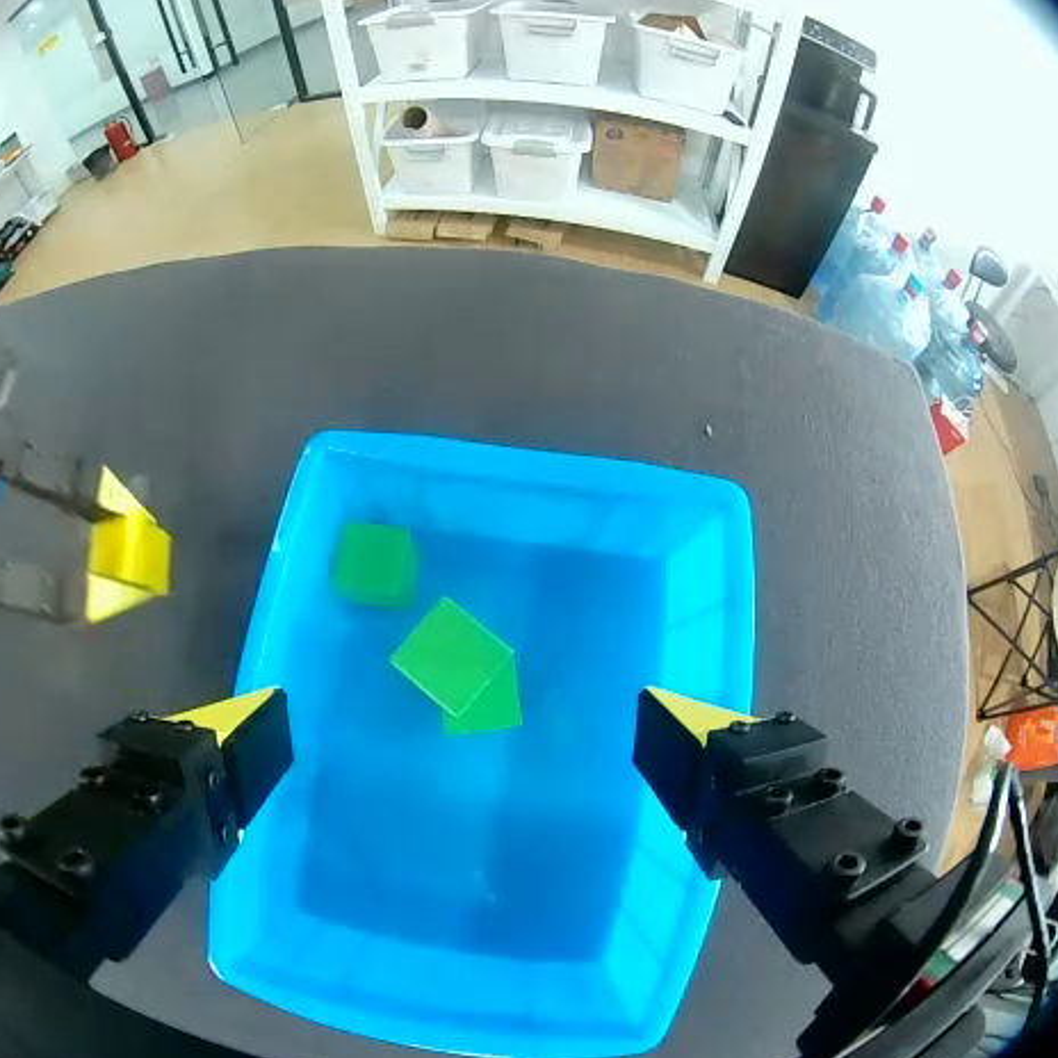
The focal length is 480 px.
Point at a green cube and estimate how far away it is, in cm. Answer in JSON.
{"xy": [377, 571], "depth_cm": 20.6}
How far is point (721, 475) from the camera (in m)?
0.24
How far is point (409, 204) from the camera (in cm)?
124.6
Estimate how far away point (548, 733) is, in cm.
19.4
